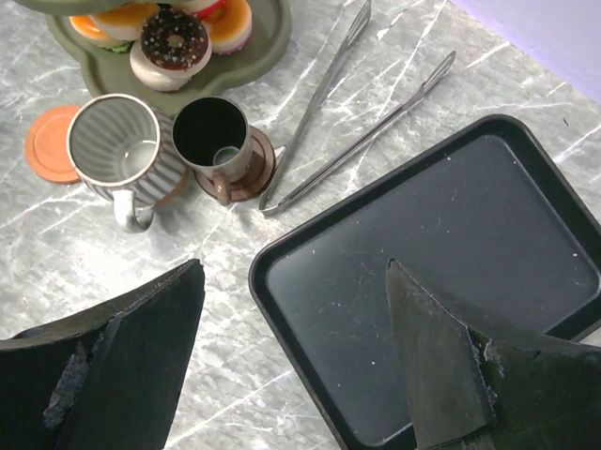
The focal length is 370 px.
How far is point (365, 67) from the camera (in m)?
0.432
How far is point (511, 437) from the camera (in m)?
0.062
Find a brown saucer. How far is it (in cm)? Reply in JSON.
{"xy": [251, 185], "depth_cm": 39.7}
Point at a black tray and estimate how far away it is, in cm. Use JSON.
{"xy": [481, 215], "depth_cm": 40.3}
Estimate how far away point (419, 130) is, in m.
0.419
